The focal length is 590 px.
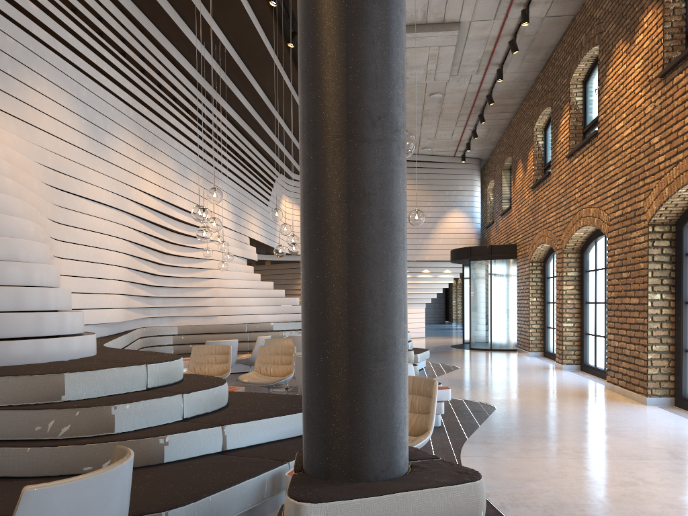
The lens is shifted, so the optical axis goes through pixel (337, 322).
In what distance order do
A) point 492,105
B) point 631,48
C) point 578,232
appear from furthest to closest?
point 492,105 > point 578,232 > point 631,48

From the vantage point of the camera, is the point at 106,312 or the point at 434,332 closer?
the point at 106,312

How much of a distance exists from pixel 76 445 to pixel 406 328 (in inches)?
83.4

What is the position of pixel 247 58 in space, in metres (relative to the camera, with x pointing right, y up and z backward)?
(-1.63, 4.80, -10.80)

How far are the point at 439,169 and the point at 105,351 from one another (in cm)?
1655

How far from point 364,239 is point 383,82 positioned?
514 millimetres

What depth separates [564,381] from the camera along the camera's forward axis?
9.53m

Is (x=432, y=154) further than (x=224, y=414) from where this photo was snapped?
Yes

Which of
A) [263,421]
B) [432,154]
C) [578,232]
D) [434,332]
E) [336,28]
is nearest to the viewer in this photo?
[336,28]

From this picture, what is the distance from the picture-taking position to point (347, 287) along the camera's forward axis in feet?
6.29

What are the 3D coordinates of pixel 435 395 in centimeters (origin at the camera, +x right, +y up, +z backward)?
(66, -49, -400)

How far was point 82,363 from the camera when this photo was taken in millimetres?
3969

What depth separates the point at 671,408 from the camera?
23.2 ft

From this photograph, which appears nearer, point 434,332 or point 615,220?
point 615,220

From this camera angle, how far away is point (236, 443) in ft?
12.3

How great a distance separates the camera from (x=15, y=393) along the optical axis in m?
3.34

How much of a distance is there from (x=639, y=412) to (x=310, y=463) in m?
6.03

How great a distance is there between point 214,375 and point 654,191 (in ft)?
19.2

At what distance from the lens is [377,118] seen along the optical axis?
75.5 inches

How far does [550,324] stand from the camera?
1340cm

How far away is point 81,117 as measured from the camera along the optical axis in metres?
6.66

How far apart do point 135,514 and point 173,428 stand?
979 mm

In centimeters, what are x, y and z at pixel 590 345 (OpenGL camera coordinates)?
(453, -41, -1057)
